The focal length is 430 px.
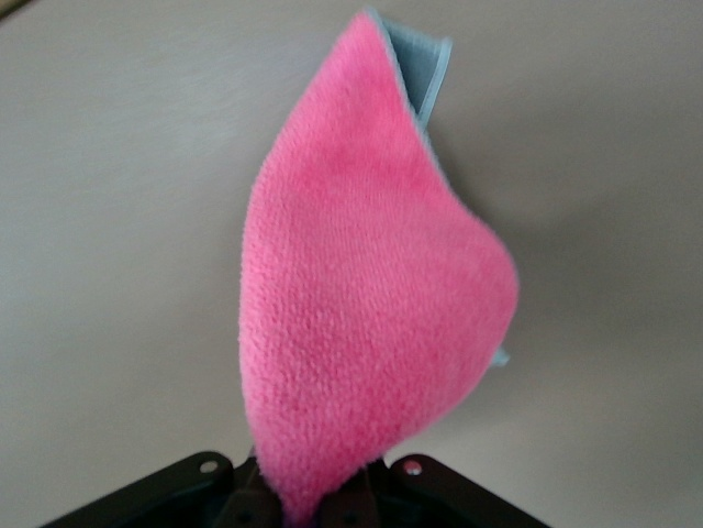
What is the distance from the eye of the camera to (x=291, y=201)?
16.1cm

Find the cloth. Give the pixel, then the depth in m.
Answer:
(363, 319), 0.132 m

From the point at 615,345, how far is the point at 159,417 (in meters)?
0.28

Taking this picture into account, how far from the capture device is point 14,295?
241 millimetres

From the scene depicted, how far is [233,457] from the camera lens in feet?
0.89

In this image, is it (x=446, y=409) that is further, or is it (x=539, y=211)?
(x=539, y=211)

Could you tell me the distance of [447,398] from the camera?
0.13 meters

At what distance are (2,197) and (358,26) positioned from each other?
0.20 m

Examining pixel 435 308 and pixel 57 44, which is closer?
pixel 435 308

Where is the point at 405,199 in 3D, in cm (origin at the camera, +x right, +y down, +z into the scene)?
(2.2, -2.8, 18.1)

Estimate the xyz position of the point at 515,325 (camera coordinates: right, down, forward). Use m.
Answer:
(0.091, 0.033, 0.238)

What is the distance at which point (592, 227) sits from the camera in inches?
8.63

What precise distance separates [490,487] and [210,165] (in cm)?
26.0

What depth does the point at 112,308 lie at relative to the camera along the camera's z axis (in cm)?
24.2

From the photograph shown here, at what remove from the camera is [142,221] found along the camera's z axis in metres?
0.23

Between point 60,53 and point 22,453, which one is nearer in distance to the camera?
point 60,53

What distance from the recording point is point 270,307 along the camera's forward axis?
12.9 centimetres

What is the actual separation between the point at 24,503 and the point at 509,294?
34.6 centimetres
